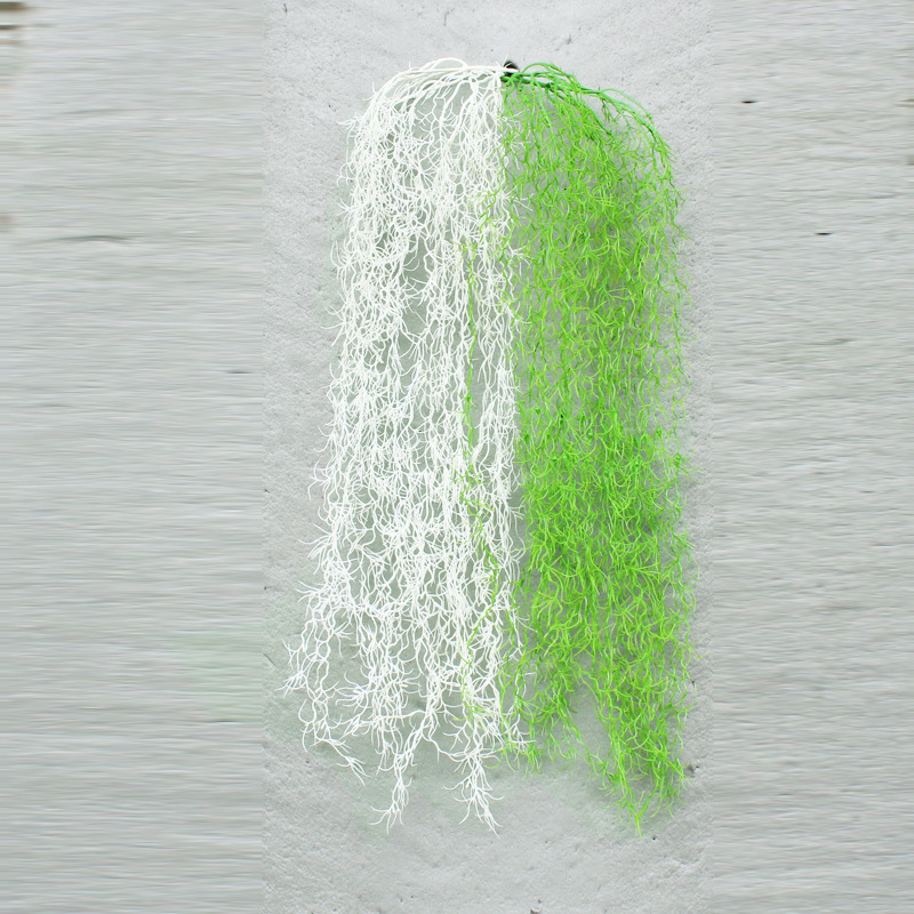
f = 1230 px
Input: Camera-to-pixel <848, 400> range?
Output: 1.42m
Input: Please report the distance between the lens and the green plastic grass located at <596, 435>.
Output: 1.39m
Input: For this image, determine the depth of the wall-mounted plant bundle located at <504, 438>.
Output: 1.41m
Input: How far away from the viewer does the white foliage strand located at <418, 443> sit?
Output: 1.40m
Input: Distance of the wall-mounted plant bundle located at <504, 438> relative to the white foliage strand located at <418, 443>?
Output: 0.10m
